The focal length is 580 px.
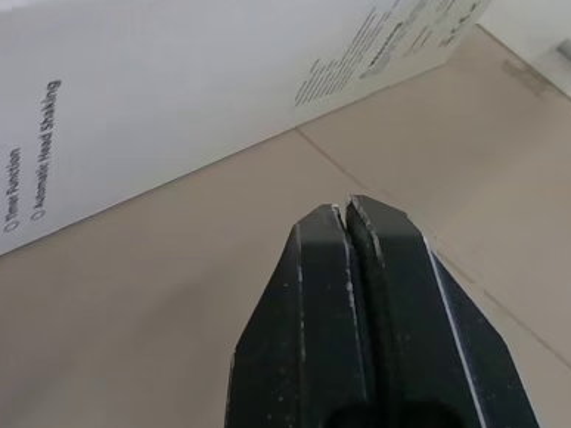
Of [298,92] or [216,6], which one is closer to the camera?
[216,6]

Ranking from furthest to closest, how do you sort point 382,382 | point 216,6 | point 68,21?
1. point 216,6
2. point 68,21
3. point 382,382

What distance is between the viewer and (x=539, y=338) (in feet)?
0.683

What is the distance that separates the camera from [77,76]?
114 millimetres

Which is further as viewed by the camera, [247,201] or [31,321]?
[247,201]

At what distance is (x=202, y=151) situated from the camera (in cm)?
18.4

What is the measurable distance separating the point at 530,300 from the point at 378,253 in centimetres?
16.5

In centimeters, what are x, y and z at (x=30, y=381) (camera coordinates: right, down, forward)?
(-6.1, 4.0, 14.2)

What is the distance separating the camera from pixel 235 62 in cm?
15.1

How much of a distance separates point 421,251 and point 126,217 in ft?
0.391

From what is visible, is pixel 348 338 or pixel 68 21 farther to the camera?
pixel 68 21

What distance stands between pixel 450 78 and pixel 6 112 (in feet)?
0.748

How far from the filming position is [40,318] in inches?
5.91

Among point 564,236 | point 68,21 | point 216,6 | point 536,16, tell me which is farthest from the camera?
point 536,16

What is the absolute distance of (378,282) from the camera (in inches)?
2.83

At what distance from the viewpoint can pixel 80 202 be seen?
158mm

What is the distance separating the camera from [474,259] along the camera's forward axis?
21.9 cm

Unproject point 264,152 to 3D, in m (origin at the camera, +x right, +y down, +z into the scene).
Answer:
(-0.008, -0.022, 0.210)

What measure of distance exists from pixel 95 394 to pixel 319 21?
4.58 inches

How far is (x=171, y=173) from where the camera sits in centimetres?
18.2

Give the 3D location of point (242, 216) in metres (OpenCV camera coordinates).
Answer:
(-0.014, 0.001, 0.191)

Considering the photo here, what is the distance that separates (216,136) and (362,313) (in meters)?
0.120
